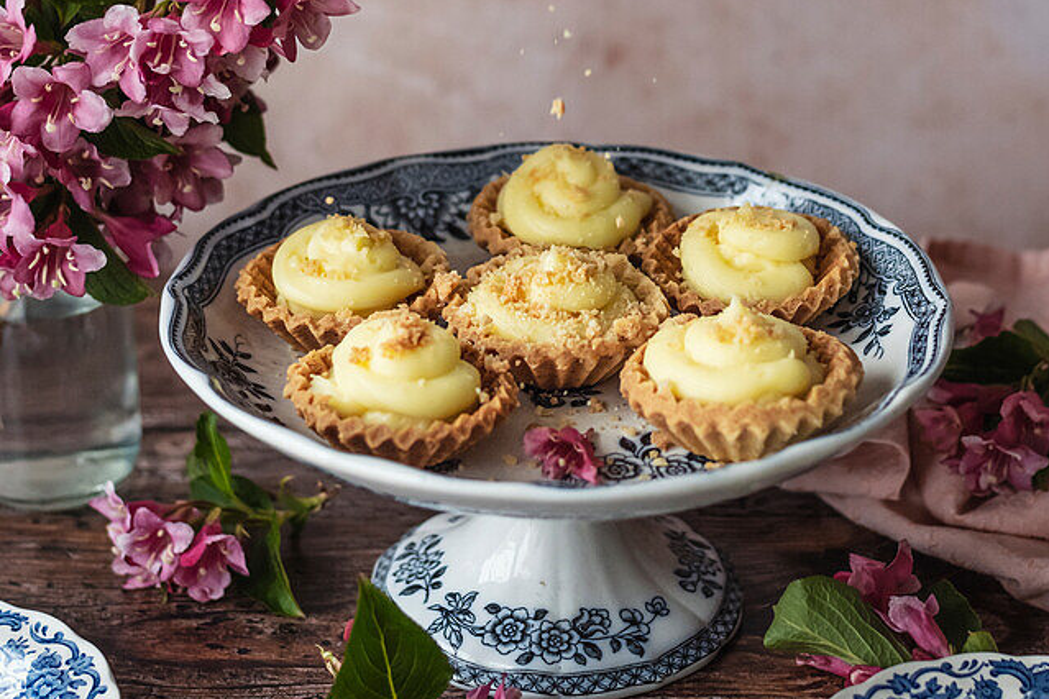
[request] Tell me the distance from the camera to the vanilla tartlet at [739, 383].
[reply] 857 mm
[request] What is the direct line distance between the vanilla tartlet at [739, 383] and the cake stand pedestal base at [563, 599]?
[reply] 119 mm
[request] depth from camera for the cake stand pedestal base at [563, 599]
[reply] 916 mm
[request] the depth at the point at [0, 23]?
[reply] 899 mm
